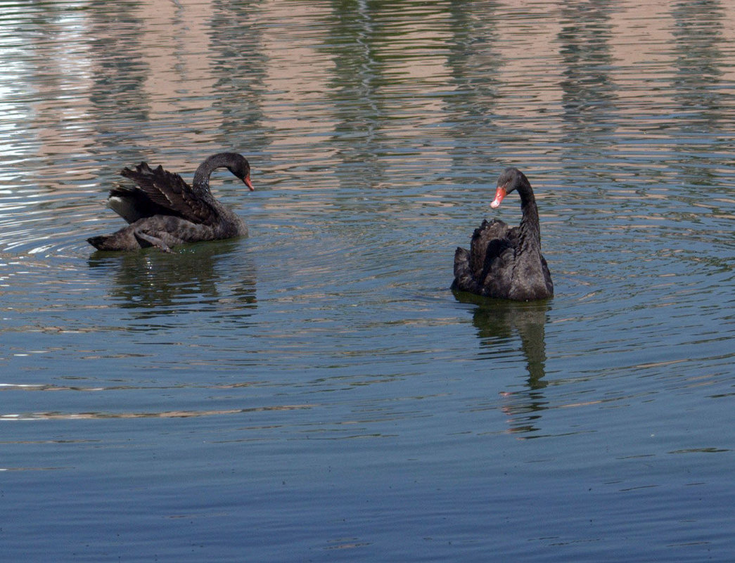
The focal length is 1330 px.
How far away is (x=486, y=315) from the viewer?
11078mm

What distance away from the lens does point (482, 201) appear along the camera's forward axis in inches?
599

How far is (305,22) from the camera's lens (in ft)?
124

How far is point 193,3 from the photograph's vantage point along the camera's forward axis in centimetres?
4681

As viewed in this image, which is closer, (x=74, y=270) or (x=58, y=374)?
(x=58, y=374)

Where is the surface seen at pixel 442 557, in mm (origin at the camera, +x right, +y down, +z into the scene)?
(371, 1358, 6547)

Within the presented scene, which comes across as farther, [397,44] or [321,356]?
[397,44]

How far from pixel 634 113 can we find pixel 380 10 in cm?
2121

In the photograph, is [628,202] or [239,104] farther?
[239,104]

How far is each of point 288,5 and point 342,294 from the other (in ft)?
109

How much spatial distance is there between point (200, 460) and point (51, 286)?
5067 mm

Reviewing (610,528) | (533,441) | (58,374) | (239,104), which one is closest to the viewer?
(610,528)

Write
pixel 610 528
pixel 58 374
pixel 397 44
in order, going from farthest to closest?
pixel 397 44, pixel 58 374, pixel 610 528

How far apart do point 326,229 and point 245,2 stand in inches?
1307

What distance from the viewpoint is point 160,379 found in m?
9.41

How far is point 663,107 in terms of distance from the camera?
2109 cm

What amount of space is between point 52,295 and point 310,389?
3.93 metres

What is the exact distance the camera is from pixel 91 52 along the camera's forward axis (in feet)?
107

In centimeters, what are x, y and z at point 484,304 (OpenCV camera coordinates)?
(101, 20, 1141)

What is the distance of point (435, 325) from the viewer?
35.0ft

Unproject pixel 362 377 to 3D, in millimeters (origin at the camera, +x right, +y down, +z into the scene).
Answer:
(-34, 669, 9234)

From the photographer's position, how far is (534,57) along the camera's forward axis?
2862cm

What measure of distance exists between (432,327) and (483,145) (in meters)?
8.51
